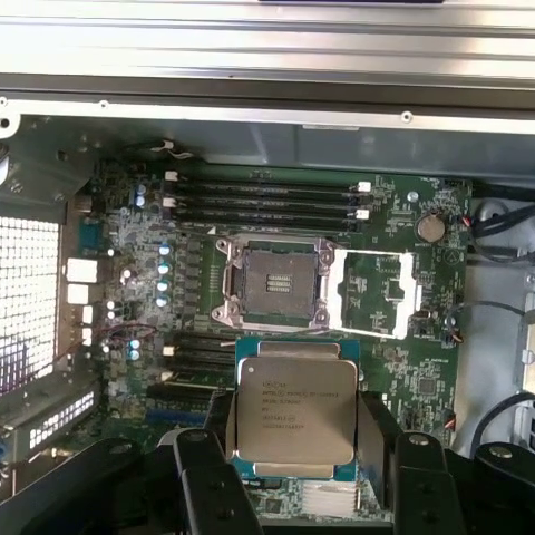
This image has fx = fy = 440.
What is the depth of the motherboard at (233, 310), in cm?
35.1
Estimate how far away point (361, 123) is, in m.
0.196
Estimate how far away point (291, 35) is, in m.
0.194
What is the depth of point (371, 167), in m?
0.329
